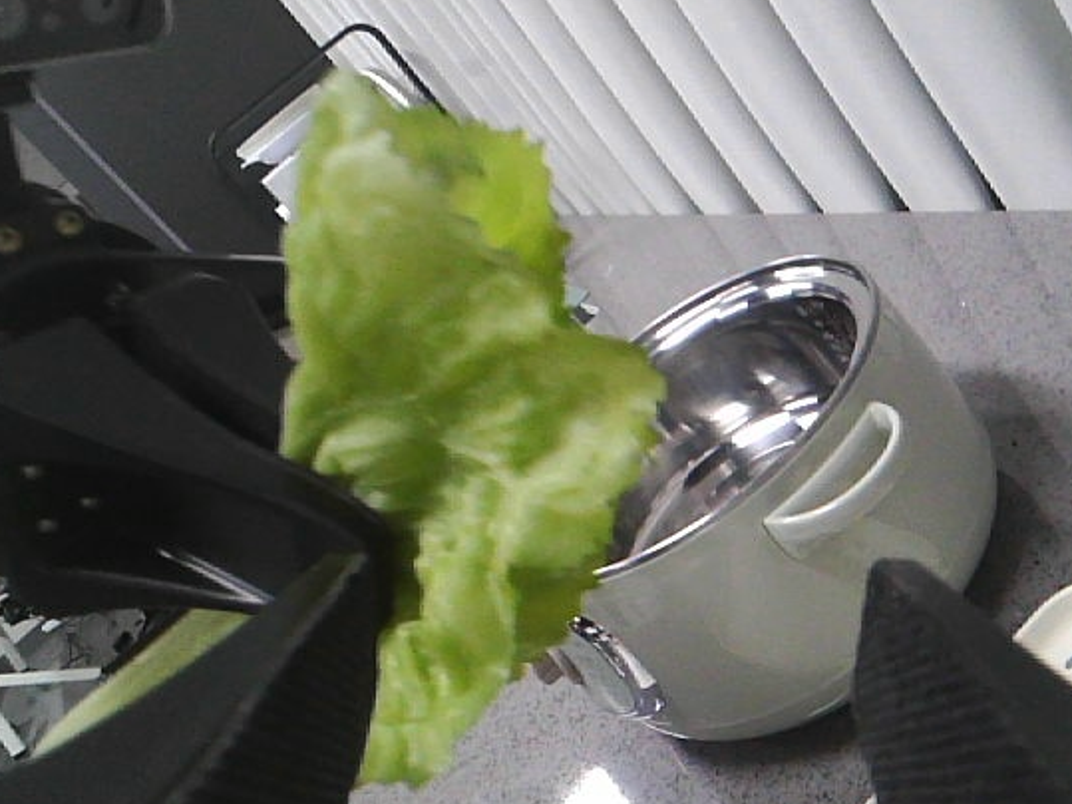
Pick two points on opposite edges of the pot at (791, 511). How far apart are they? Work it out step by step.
Real size ≈ 23.6 cm
Edges: (729, 740), (858, 269)
Size in the image = √((858 - 729)² + (740 - 269)²) = 488 px
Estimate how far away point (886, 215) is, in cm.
87.7
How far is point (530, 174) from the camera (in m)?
0.155
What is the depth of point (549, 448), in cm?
13.9
